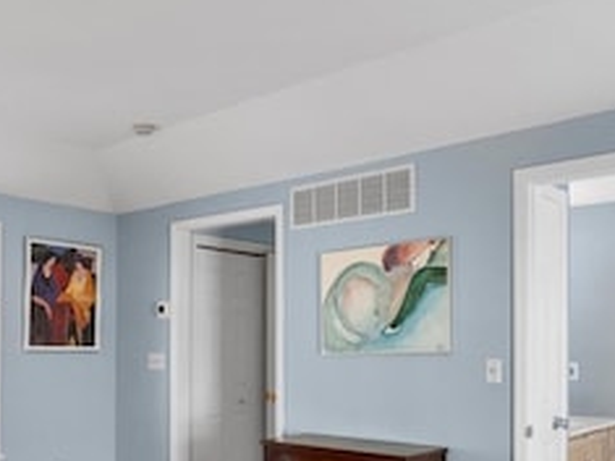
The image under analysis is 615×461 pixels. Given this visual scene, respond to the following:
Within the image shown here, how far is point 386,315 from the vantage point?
4.03m

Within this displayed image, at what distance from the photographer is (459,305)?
381 cm

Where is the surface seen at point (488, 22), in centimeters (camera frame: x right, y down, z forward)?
(67, -77, 320)

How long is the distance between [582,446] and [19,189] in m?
3.83

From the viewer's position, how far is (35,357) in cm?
488

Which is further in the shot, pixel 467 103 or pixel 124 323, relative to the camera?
pixel 124 323

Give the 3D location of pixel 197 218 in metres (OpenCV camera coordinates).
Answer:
(-0.76, -0.06, 5.04)

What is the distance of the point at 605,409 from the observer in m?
5.25

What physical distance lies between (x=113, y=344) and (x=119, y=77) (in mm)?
2440

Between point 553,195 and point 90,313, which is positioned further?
point 90,313

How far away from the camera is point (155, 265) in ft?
17.3

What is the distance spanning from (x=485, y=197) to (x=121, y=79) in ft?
6.01

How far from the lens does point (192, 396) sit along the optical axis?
515 cm

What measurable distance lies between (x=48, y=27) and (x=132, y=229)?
259 centimetres

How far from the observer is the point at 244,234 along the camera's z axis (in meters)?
5.85

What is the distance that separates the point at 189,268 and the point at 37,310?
109cm

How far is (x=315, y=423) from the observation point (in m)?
4.25

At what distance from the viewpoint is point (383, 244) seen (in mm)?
4116

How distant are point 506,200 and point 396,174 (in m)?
0.62

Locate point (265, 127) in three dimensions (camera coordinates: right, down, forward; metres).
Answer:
(-0.25, -0.54, 4.24)
